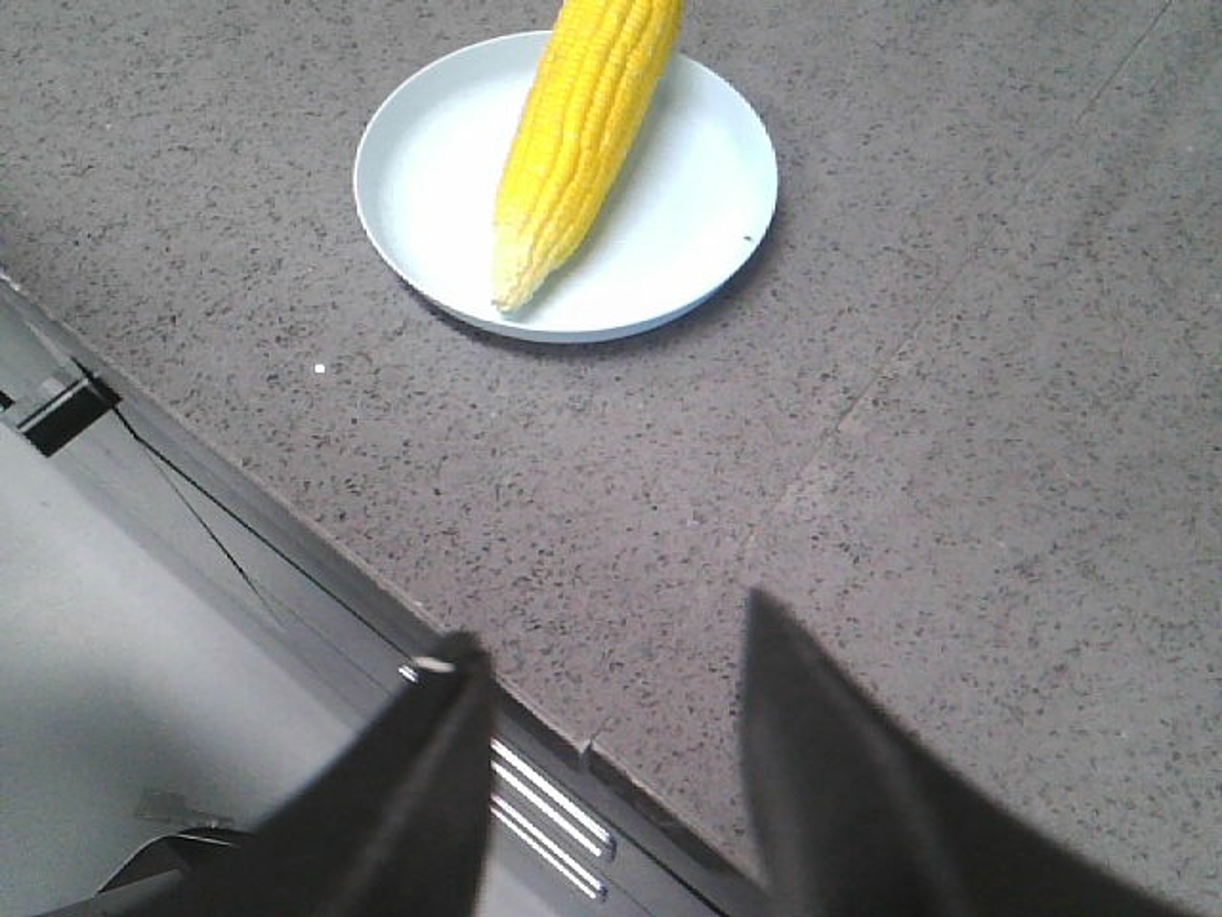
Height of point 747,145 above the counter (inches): 0.6
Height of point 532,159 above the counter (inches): 1.7
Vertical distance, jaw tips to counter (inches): 7.6
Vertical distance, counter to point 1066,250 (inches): 0.0
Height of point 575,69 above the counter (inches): 2.2
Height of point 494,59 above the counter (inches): 0.6
